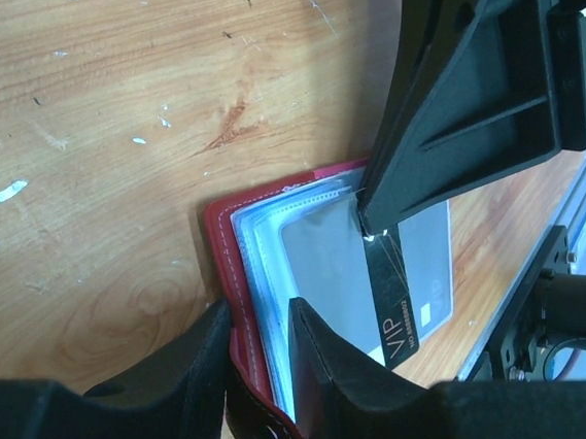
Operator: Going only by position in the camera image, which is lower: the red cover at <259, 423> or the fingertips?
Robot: the red cover at <259, 423>
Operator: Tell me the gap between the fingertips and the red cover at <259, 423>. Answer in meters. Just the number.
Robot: 0.040
